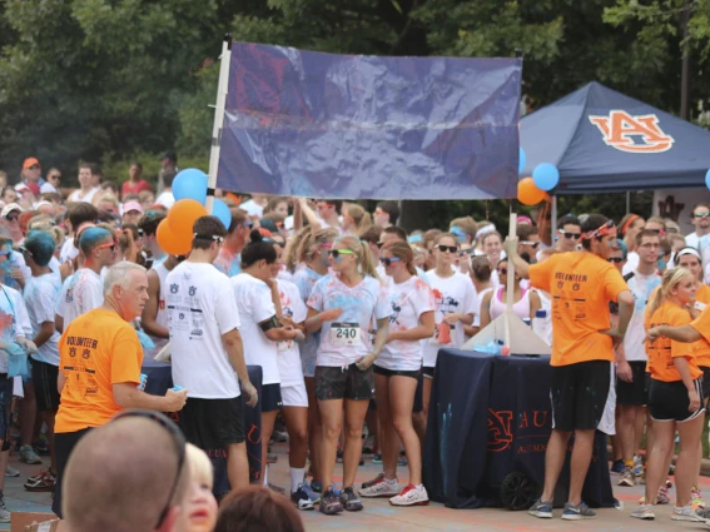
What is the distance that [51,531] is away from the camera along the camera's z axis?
22.1 feet

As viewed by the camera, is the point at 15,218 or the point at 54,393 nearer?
the point at 54,393

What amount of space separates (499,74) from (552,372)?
9.26 ft

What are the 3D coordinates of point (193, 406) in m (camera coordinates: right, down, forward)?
(-1.09, 0.94, 8.93)

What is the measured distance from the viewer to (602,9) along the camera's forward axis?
2303 centimetres

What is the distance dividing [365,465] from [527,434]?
2430 millimetres

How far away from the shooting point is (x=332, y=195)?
1099 centimetres

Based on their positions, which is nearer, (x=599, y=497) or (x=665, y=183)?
(x=599, y=497)

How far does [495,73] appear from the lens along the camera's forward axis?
1159cm

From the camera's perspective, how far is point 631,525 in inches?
397

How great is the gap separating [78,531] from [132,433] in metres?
0.22

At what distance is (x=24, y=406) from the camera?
37.5 ft

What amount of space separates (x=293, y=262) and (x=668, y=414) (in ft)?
10.7

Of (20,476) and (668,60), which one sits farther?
(668,60)

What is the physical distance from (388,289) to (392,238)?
33.5 inches

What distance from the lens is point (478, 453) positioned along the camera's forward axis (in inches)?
416

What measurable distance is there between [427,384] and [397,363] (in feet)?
4.09

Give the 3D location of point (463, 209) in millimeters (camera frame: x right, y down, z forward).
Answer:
(2093, -1084, 25641)

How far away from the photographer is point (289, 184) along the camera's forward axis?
1090cm

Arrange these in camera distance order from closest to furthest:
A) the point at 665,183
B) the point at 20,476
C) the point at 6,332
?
1. the point at 6,332
2. the point at 20,476
3. the point at 665,183

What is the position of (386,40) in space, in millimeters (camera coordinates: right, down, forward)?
(551, -3968, 23410)

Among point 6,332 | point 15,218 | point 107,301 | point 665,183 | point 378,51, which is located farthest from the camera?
point 378,51

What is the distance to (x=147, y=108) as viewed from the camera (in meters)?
24.2
